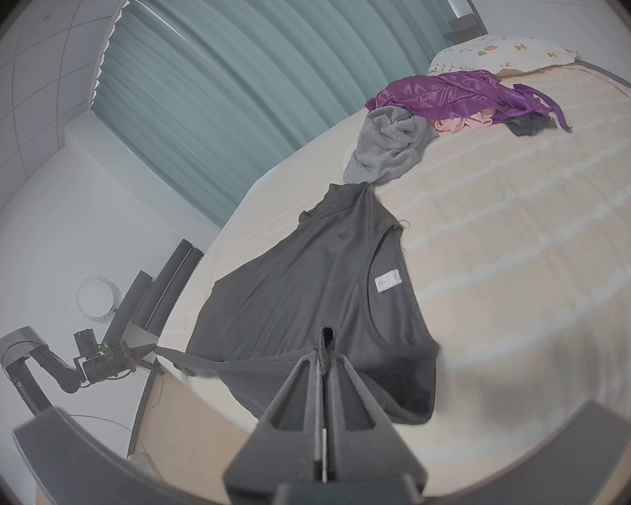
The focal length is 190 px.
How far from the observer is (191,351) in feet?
1.449

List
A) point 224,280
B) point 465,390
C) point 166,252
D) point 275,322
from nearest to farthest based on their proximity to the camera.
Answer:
point 465,390, point 275,322, point 224,280, point 166,252

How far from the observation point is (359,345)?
20.1 centimetres

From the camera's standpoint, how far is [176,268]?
2.078 metres

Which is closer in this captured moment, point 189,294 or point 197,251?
point 189,294

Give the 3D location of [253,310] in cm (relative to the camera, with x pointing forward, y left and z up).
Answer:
(37.6, 12.7, -11.8)

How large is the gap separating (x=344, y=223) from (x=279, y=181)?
30.39 inches

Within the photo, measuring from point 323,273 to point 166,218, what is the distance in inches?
107.19

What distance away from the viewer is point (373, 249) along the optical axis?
0.274 meters

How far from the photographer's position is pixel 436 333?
0.530 feet

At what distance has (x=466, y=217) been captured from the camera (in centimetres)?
20.8

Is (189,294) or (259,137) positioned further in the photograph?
(259,137)

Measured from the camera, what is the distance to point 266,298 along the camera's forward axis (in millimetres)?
375

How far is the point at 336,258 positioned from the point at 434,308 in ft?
0.563

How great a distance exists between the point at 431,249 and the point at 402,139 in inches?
9.11

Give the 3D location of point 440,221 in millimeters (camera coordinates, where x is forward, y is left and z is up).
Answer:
(233, -170, 42)

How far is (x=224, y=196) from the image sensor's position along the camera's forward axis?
7.616ft

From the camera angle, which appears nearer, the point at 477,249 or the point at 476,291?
the point at 476,291

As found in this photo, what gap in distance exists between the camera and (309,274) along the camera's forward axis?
33.4 centimetres

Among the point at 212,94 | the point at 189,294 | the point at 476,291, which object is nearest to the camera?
the point at 476,291

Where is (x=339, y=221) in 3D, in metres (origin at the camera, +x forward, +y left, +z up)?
(0.370, -0.047, 0.059)

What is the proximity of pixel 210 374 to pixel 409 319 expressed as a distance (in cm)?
40.4

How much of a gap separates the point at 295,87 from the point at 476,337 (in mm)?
1768
